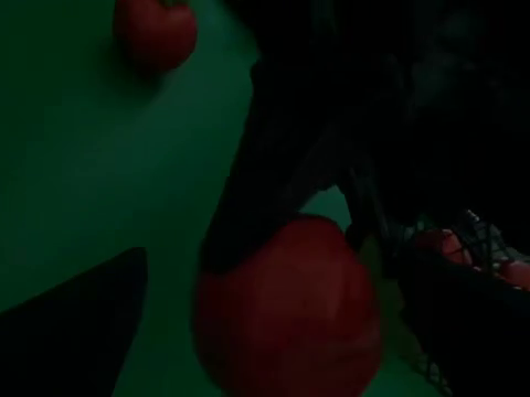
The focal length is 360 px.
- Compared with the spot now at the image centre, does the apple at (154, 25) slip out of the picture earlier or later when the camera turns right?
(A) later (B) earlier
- B
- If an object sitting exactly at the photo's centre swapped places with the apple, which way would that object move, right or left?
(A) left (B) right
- A
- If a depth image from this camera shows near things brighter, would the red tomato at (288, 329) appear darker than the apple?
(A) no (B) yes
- A
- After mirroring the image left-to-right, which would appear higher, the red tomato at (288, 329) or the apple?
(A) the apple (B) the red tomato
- A
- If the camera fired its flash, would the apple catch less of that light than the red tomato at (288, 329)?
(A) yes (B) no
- A
